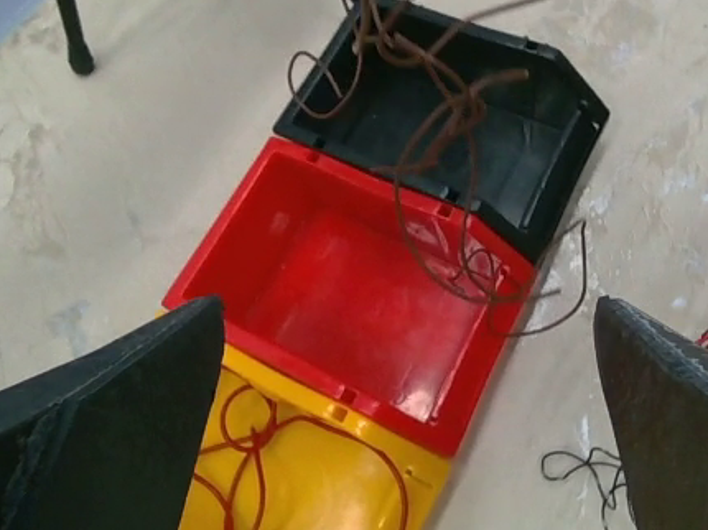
Which way along the left-right axis of the frame is the yellow bin @ x=308, y=476 from the hand?
Answer: Left.
Is the red tray @ x=330, y=300 out of reach for the gripper fingertips if they can only go 38 centimeters in a straight line?
Answer: Nope.
Will the fingertips go beyond the yellow bin @ x=308, y=476 if the gripper is pushed forward 10 centimeters?
Answer: Yep.
Compared with the red tray @ x=330, y=300, is the yellow bin @ x=308, y=476 down or up in the picture?
Answer: Down.
